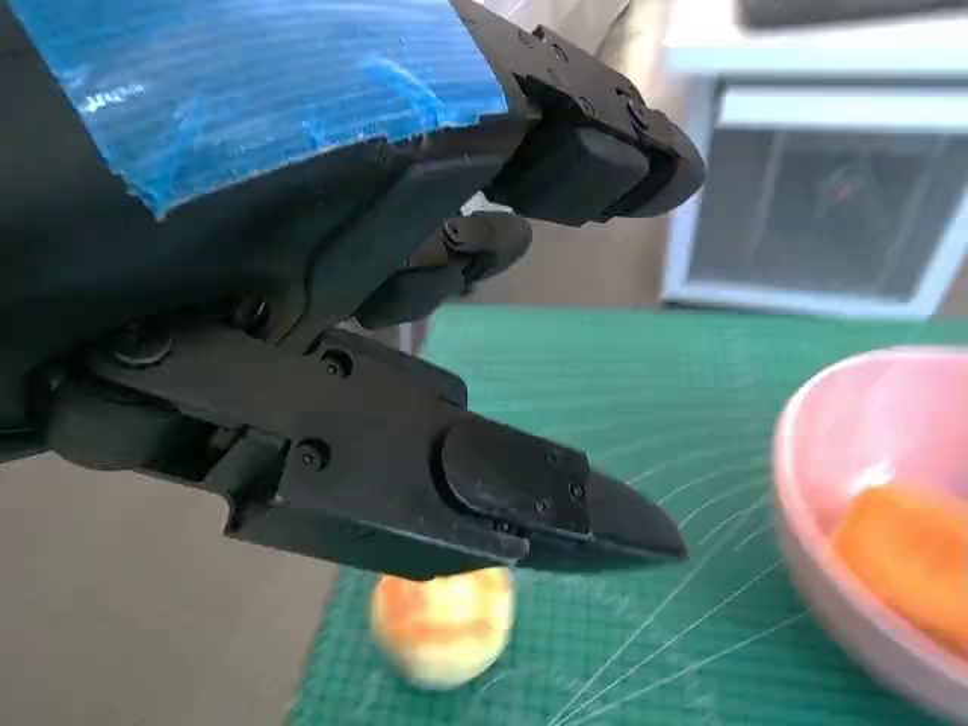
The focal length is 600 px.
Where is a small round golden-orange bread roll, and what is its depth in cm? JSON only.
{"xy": [442, 628], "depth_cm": 28.6}
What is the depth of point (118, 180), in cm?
5.1
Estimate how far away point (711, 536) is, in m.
0.361
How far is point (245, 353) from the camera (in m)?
0.069
